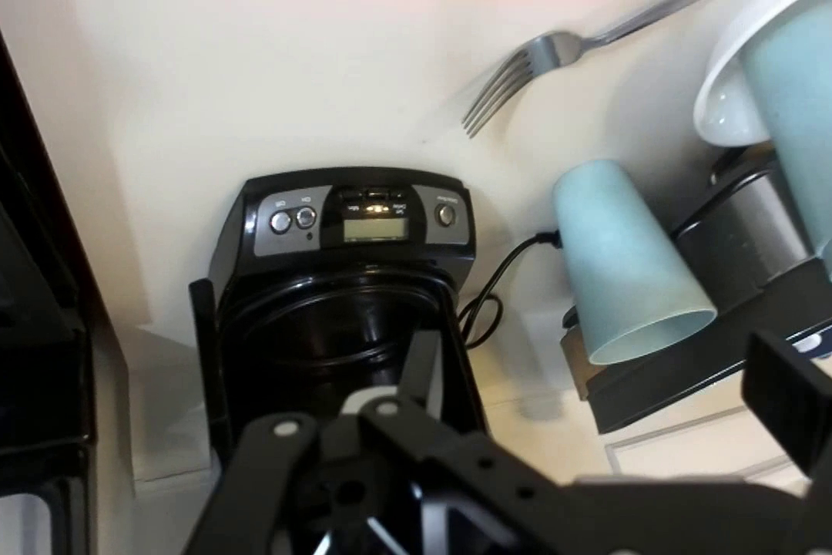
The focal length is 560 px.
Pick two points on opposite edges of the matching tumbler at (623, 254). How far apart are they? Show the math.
True size ≈ 14.4 cm
Endpoints: (589, 162), (658, 350)
Size in the image = √((658 − 589)² + (350 − 162)²) = 200 px
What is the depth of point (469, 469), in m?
0.09
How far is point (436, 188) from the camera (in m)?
0.34
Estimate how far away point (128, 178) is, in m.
0.28
